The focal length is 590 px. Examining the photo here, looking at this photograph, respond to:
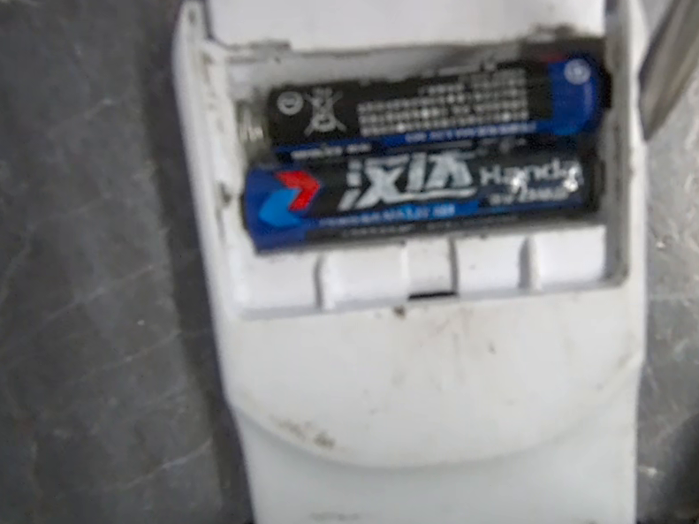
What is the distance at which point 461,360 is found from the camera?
2.97 inches

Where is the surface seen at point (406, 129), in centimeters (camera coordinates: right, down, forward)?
(0.8, -1.6, 7.3)

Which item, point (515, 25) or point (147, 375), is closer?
point (515, 25)

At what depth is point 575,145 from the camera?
0.235 feet

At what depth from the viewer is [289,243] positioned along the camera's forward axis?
7.8 cm

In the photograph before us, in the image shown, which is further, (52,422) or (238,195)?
(52,422)

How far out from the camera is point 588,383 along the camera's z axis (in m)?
0.074

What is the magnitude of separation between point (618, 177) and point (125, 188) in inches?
2.74

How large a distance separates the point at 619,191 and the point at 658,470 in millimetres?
53

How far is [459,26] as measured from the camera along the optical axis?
0.068 m

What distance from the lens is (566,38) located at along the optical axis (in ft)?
0.223

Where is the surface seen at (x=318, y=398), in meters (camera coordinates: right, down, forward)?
(-0.003, 0.016, 0.079)

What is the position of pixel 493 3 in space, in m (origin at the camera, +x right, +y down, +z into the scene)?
(0.017, -0.029, 0.067)

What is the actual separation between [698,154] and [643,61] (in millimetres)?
32

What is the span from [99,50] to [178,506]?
6.8cm

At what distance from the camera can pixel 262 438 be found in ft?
0.280

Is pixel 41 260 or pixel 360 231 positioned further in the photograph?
pixel 41 260

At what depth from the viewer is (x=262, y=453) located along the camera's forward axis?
86mm

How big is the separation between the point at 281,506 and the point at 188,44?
0.059 m

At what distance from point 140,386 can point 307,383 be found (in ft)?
0.115

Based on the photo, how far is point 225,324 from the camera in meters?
0.080
